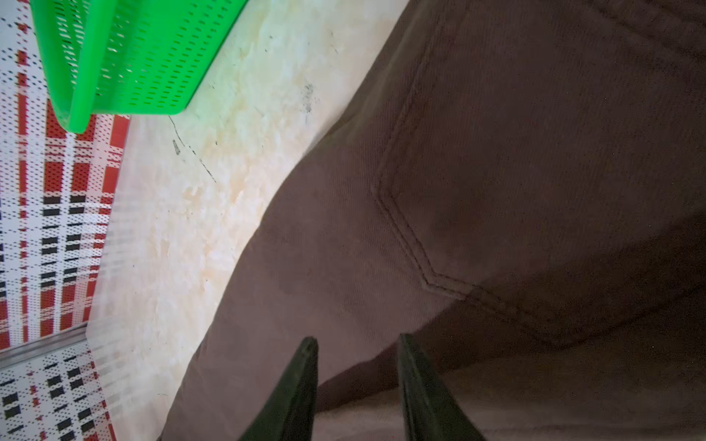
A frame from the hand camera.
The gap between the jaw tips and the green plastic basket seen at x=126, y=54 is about 11.3 inches.
